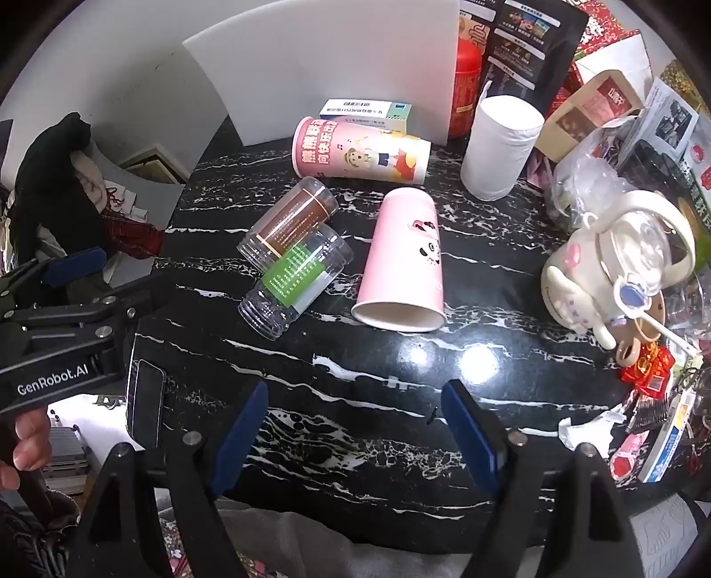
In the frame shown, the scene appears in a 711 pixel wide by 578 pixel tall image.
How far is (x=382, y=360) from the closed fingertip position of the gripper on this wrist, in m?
0.164

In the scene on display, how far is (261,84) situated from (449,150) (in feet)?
0.975

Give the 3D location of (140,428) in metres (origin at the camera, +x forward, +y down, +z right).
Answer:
(0.310, 0.198, -0.349)

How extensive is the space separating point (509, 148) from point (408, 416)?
306 millimetres

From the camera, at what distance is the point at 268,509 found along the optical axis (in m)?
0.264

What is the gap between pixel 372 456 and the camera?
266 millimetres

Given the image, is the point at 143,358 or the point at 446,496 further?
the point at 143,358

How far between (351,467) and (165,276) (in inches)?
10.33

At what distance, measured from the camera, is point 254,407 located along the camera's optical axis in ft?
0.325

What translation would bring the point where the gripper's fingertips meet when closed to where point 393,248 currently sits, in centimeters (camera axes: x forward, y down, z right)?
(10.7, -8.8, 3.4)

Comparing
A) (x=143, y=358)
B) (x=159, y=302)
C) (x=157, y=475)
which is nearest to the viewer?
(x=157, y=475)

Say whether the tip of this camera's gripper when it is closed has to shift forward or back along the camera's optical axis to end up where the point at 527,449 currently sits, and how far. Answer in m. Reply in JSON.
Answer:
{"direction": "back", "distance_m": 0.063}

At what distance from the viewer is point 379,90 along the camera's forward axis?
0.905 feet

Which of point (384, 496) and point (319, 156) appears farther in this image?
point (319, 156)

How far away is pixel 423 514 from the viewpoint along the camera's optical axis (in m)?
0.238

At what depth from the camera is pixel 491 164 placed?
253mm

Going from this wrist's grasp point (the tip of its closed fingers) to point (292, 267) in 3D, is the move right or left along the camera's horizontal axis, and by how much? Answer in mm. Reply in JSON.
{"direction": "left", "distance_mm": 62}

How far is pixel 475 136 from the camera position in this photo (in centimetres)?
24.2

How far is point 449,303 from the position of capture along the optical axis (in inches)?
11.49

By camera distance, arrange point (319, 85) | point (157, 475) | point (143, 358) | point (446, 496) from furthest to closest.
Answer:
point (143, 358)
point (319, 85)
point (446, 496)
point (157, 475)

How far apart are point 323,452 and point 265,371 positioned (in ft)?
0.382

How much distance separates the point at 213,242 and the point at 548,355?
18.80 inches

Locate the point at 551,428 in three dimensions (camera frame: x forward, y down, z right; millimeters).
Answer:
(235, 143, 233)

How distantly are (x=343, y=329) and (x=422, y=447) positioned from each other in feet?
0.521

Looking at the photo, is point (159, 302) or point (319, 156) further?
point (319, 156)

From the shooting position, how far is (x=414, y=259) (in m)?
0.228

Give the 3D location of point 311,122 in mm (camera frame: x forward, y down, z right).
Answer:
(284, -232, -54)
